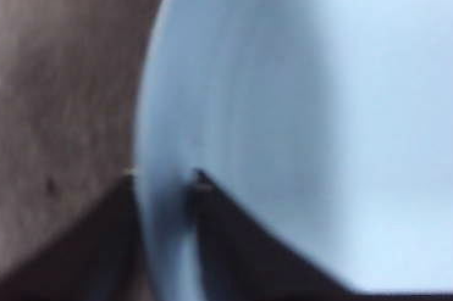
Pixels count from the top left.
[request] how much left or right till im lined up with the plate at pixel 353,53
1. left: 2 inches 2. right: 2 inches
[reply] 2. right: 2 inches
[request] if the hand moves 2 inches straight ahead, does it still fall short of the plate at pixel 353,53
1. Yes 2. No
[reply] 2. No
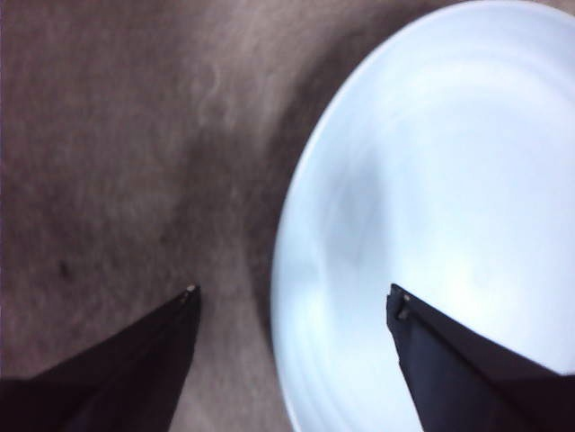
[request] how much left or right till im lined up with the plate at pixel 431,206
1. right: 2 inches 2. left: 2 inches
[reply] 1. right: 2 inches
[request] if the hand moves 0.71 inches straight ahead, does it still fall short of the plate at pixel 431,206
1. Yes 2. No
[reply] 1. Yes
